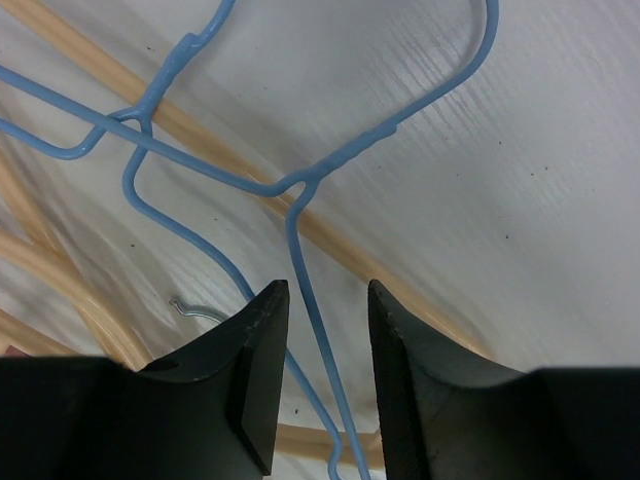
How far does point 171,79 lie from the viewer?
0.496 feet

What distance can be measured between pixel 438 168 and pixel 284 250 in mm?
71

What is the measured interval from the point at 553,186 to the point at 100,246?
0.19 m

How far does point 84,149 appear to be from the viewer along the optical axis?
161 millimetres

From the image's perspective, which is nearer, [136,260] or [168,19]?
[168,19]

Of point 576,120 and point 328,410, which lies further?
point 328,410

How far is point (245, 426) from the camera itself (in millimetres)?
79

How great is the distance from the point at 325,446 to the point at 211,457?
0.12m

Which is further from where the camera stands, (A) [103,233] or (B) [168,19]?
(A) [103,233]

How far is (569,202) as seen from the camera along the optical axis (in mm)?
159

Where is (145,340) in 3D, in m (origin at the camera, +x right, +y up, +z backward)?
(-0.080, -0.046, -0.183)

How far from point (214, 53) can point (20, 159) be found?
0.303 feet

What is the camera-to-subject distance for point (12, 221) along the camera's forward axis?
17.1cm

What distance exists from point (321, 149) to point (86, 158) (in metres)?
0.10

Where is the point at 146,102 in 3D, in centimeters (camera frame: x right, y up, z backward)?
(-6.3, 5.0, -14.5)

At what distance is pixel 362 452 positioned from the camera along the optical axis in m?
0.17

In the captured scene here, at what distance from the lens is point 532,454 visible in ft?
0.12

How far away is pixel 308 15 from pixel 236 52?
0.03 m

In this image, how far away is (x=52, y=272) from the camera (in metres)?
0.15

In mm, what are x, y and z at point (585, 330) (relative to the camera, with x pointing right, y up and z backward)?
(116, -40, -173)

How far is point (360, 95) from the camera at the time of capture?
153 mm
